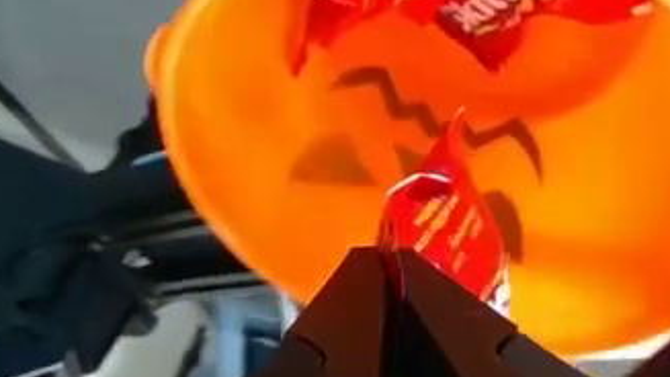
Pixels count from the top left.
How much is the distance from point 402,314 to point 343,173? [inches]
5.9 inches
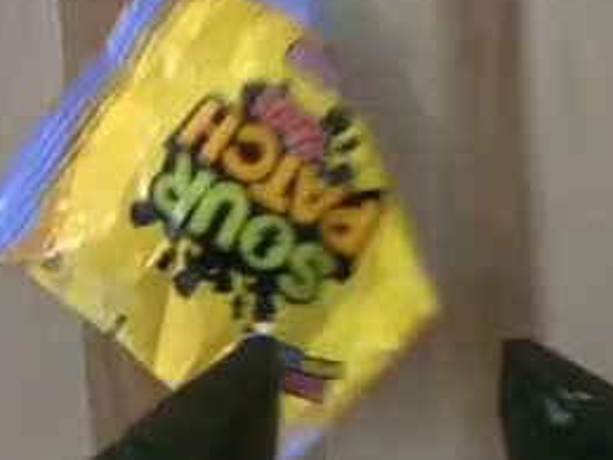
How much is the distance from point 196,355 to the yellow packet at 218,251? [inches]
0.8 inches
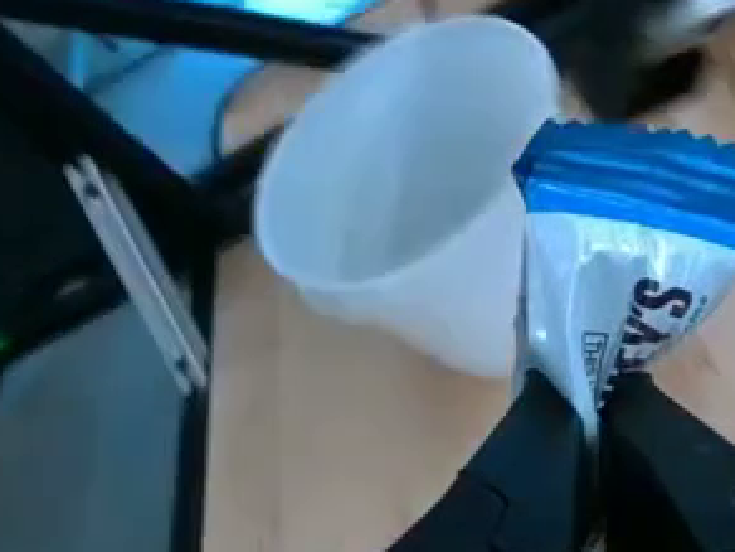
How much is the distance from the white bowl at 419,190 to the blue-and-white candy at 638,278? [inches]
13.5 inches
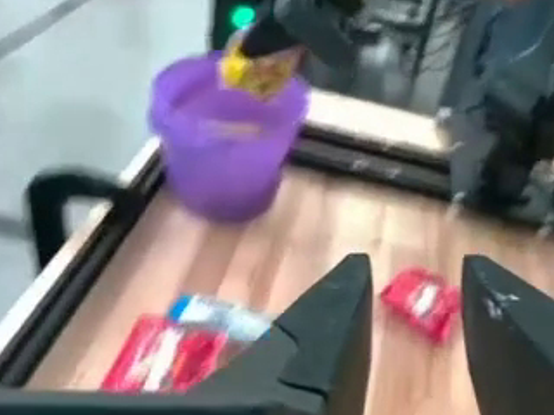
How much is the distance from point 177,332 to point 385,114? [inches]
17.1 inches
